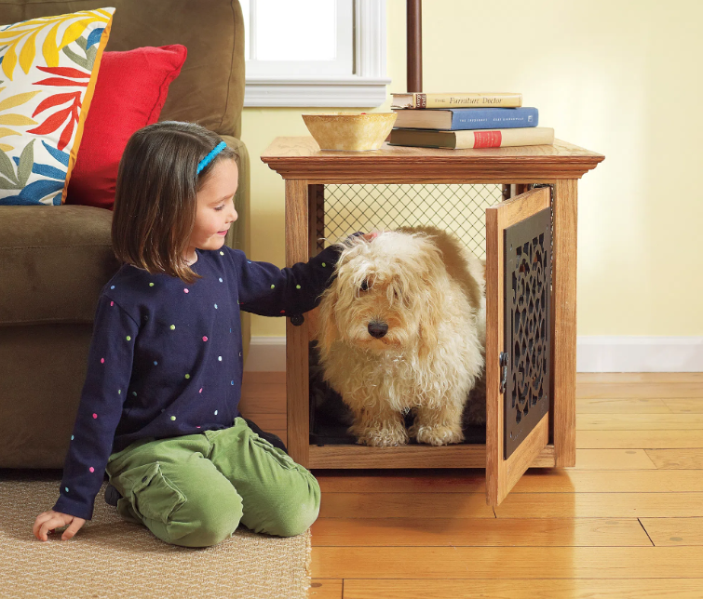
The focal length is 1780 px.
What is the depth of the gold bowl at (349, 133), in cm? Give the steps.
Opposite edges: (302, 118), (396, 116)
Physical size ≈ 16.4 cm
Size in pixels = √((396 − 302)² + (118 − 116)²) = 94 px
Distance = focal length × physical size / size in pixels = 1780 × 16.4 / 94 = 310.6 cm
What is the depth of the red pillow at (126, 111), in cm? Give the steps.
Opposite edges: (148, 46), (76, 204)
Physical size ≈ 32.1 cm
Size in pixels = √((148 − 76)² + (204 − 46)²) = 174 px
Distance = focal length × physical size / size in pixels = 1780 × 32.1 / 174 = 328.4 cm
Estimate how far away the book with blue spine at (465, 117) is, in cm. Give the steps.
Opposite edges: (396, 119), (538, 118)
Physical size ≈ 25.2 cm
Size in pixels = √((538 − 396)² + (119 − 118)²) = 142 px
Distance = focal length × physical size / size in pixels = 1780 × 25.2 / 142 = 315.9 cm
